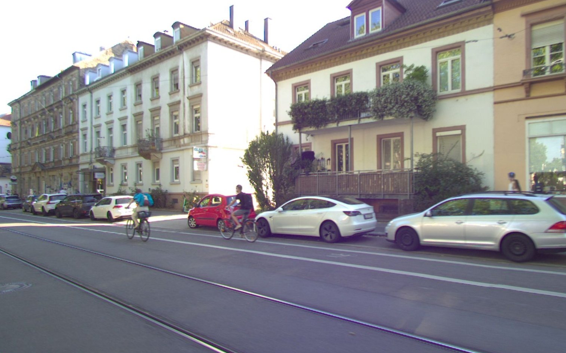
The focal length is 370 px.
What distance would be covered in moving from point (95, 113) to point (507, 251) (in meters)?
41.1

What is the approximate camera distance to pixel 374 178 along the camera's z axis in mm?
15736

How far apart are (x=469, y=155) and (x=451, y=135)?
44.1 inches

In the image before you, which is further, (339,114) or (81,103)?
(81,103)

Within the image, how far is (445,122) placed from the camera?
49.7ft

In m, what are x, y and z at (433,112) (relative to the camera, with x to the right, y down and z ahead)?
(6.37, -2.64, 15.47)

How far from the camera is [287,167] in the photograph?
69.6 feet

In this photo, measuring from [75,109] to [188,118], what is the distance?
22.6 m

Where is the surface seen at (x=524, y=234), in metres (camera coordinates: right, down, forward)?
(5.17, 1.20, 7.65)

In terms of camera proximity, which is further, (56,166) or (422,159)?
(56,166)

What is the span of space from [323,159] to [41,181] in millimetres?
47399

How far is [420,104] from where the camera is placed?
1465 centimetres

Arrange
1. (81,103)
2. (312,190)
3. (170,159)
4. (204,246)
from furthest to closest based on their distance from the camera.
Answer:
1. (81,103)
2. (170,159)
3. (312,190)
4. (204,246)

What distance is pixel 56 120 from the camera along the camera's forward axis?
48.0m

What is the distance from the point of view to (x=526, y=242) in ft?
25.3

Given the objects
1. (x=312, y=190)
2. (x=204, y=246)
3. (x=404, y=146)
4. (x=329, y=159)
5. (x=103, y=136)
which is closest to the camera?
(x=204, y=246)

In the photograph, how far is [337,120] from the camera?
17.1 metres

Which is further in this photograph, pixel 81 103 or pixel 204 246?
pixel 81 103

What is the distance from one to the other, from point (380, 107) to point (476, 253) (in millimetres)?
8110

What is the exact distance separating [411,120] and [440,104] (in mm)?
1699

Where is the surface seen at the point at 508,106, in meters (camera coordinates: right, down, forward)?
(8.43, -2.57, 13.55)

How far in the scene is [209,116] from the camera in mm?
26415

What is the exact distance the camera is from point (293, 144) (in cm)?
2095
